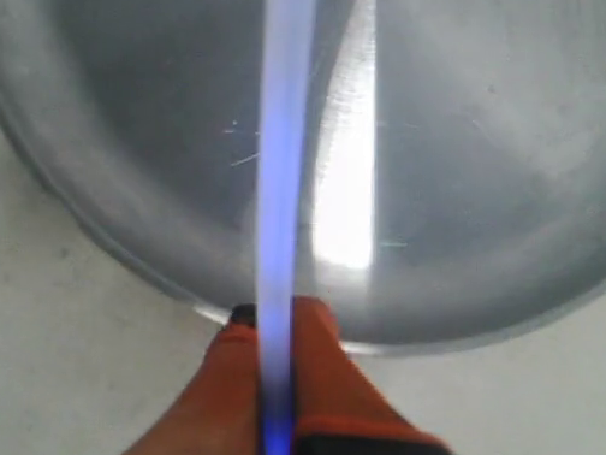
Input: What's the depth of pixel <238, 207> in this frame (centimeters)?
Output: 18.5 cm
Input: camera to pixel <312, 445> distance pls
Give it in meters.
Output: 0.075 m
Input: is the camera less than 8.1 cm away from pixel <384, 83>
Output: no
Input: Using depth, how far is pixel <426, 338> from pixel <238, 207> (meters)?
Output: 0.070 m
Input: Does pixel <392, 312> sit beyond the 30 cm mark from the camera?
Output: no
